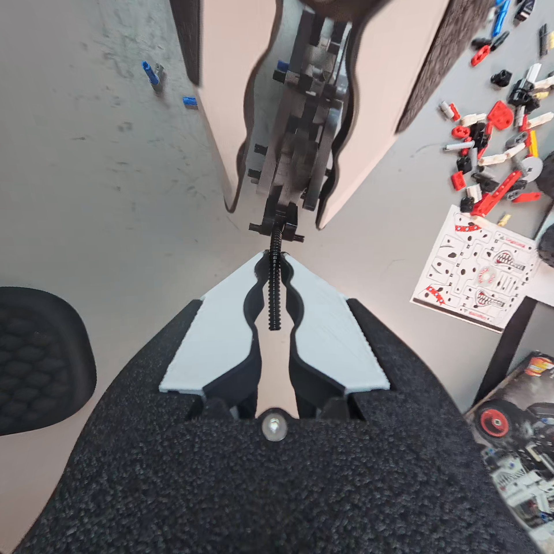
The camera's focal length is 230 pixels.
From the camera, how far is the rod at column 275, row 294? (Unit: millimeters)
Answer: The distance from the camera to the rod at column 275, row 294 is 135 millimeters.
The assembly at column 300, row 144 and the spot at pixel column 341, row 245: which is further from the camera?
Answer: Between the assembly at column 300, row 144 and the spot at pixel column 341, row 245, the one lying at greater depth is the spot at pixel column 341, row 245.
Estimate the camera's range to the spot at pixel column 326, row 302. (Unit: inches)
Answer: The range from the camera to the spot at pixel column 326, row 302 is 3.7 inches.
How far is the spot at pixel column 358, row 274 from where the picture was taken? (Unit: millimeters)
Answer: The estimated depth of the spot at pixel column 358, row 274 from the camera is 236 millimeters.
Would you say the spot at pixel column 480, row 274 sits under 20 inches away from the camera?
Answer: yes
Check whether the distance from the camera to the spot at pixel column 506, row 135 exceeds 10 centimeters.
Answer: yes
